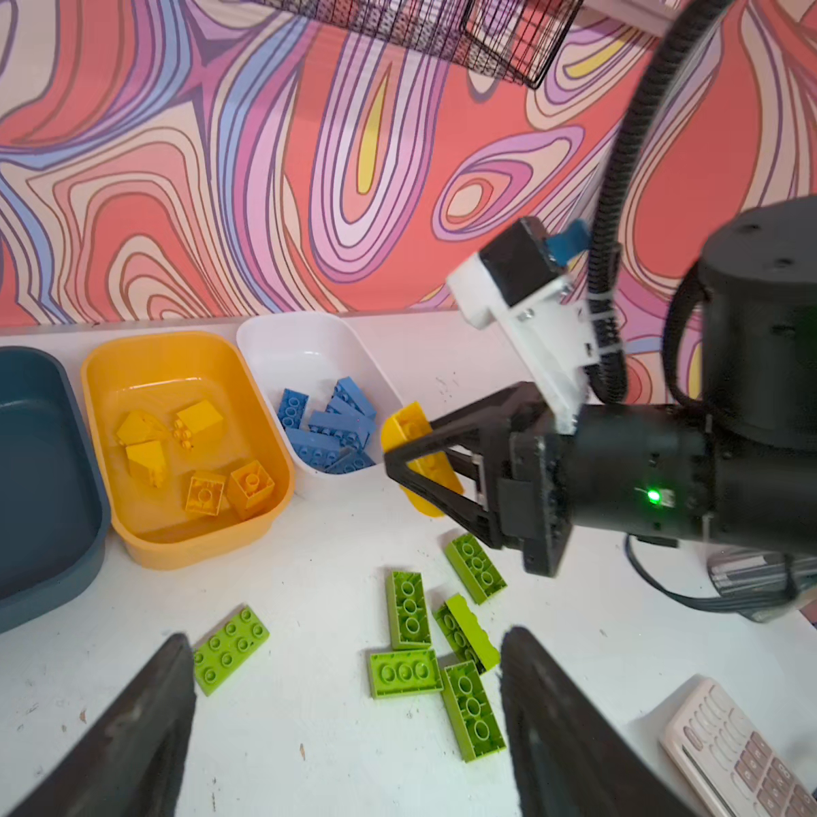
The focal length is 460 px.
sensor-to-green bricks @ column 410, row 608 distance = 43.8 cm
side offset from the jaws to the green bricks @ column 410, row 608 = 7.0 cm right
